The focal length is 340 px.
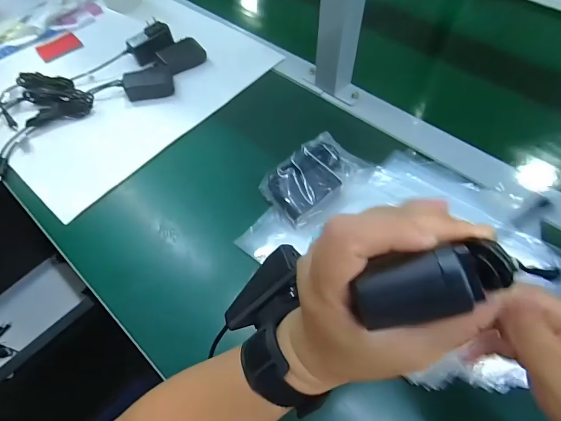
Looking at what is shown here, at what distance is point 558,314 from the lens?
0.651ft

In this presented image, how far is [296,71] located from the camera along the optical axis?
54.5 cm

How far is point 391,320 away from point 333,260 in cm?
3.3

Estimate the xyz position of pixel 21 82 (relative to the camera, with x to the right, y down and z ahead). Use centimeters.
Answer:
(-41.1, -20.4, 53.2)

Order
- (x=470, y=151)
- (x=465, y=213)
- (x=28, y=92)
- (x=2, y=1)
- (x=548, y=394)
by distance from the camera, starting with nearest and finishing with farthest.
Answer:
1. (x=548, y=394)
2. (x=465, y=213)
3. (x=470, y=151)
4. (x=28, y=92)
5. (x=2, y=1)

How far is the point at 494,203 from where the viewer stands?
385mm

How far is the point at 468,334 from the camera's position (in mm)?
144

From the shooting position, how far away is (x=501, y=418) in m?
0.295

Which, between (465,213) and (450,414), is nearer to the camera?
(450,414)

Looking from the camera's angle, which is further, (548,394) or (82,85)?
(82,85)

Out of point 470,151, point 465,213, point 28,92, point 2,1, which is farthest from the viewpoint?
point 2,1

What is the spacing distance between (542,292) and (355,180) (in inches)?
9.55

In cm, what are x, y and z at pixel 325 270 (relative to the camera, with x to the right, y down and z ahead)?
(1.8, 2.4, 14.0)

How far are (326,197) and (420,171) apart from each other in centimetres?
12.4

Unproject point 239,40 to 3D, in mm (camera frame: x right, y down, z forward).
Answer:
(-73, -299, 601)

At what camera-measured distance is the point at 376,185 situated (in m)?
0.419

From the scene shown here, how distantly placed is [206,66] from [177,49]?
0.054 m

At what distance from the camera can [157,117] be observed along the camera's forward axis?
0.535 metres

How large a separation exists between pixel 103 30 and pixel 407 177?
606mm

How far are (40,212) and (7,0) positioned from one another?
609mm

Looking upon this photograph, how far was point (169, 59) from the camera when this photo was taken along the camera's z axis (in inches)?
21.46

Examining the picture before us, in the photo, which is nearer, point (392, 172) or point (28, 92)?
point (392, 172)

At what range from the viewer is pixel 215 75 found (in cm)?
55.3
